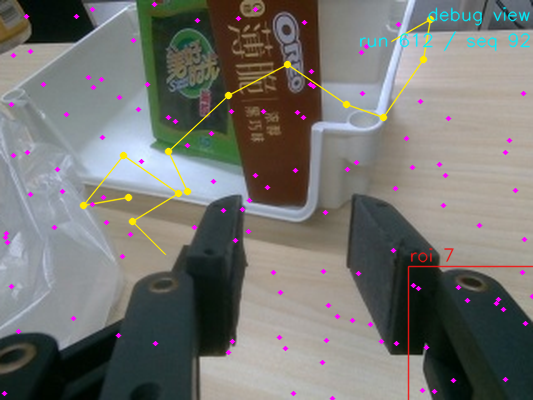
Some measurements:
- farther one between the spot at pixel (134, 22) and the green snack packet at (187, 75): the spot at pixel (134, 22)
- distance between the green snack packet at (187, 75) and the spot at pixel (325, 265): 7 in
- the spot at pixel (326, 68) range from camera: 14 in
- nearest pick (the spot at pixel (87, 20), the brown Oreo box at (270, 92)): the brown Oreo box at (270, 92)
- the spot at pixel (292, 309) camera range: 8 in
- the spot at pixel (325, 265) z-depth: 9 in
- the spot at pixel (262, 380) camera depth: 7 in
